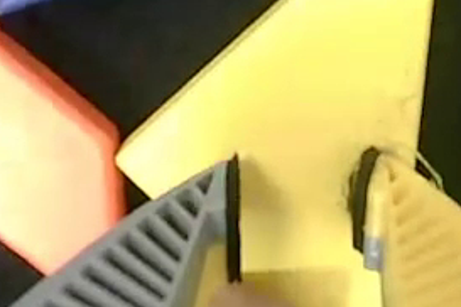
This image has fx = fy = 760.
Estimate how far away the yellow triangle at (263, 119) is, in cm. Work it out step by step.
Actual size ≈ 4.2 cm
Edge pixels: (162, 107), (415, 138)
Apparent size = √((415 - 162)² + (138 - 107)²) = 255 px
Depth = focal length · actual size / apparent size = 760 · 4.2 / 255 = 12.5 cm
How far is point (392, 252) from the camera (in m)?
0.104
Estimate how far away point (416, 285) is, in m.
0.097
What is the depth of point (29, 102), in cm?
11.9
